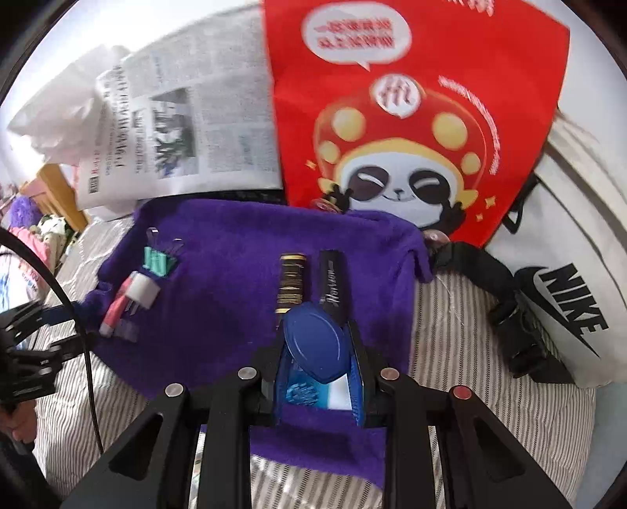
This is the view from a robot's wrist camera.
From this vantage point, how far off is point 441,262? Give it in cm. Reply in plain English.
Point 441,262 is at a depth of 21.6 centimetres.
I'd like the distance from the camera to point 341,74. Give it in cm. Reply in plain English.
The distance from the camera to point 341,74 is 13.5 centimetres.
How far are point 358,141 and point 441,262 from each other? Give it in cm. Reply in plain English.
The straight-line distance between point 358,141 and point 441,262 is 13.7 centimetres.
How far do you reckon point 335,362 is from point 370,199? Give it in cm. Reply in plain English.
Between point 335,362 and point 370,199, the distance is 16.0 centimetres.
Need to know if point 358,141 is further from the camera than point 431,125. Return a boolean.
True
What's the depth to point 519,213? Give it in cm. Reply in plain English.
The range from the camera to point 519,213 is 16.6 centimetres.
